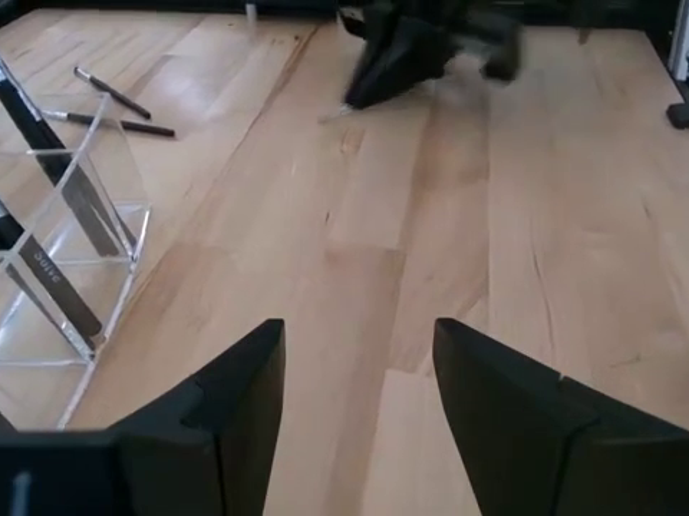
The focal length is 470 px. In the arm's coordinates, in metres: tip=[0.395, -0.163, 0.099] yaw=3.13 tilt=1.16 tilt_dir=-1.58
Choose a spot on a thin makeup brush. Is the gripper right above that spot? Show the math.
Thin makeup brush: at (45, 135)
Spot straight below the gripper: (349, 501)
Gap right in the picture ≈ -0.151 m
Gap up in the picture ≈ 0.148 m
Picture right, in the arm's axes = (cos(yaw), sin(yaw)) = (cos(3.13), sin(3.13)) = (-1.000, 0.012)
Picture up, in the arm's axes = (-sin(yaw), cos(yaw)) = (-0.012, -1.000)
Move = gap right * picture right + gap up * picture up = -0.151 * (-1.000, 0.012) + 0.148 * (-0.012, -1.000) = (0.149, -0.150) m
Goal = tip + move = (0.395, -0.163) + (0.149, -0.150) = (0.544, -0.313) m
Distance to move = sqrt(0.149^2 + (-0.150)^2) = 0.211 m
Lined up (within 0.02 m)? 0.211 >= 0.02, so no
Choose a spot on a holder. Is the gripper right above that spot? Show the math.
Holder: at (3, 327)
Spot straight below the gripper: (349, 501)
Gap right in the picture ≈ -0.180 m
Gap up in the picture ≈ 0.088 m
Picture right, in the arm's axes = (cos(yaw), sin(yaw)) = (cos(3.13), sin(3.13)) = (-1.000, 0.012)
Picture up, in the arm's axes = (-sin(yaw), cos(yaw)) = (-0.012, -1.000)
Move = gap right * picture right + gap up * picture up = -0.180 * (-1.000, 0.012) + 0.088 * (-0.012, -1.000) = (0.179, -0.090) m
Goal = tip + move = (0.395, -0.163) + (0.179, -0.090) = (0.574, -0.253) m
Distance to move = sqrt(0.179^2 + (-0.090)^2) = 0.200 m
Lined up (within 0.02 m)? 0.200 >= 0.02, so no
